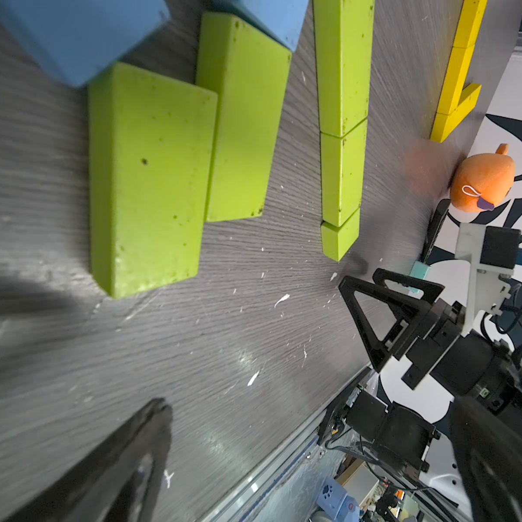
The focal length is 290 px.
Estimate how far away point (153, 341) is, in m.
0.123
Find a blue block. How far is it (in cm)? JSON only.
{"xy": [75, 37], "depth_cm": 5.9}
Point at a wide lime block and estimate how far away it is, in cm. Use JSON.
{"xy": [151, 113], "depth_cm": 7.7}
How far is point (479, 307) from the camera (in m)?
0.250
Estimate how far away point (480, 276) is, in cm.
24.6
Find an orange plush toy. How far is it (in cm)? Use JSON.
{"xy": [484, 176], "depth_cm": 53.9}
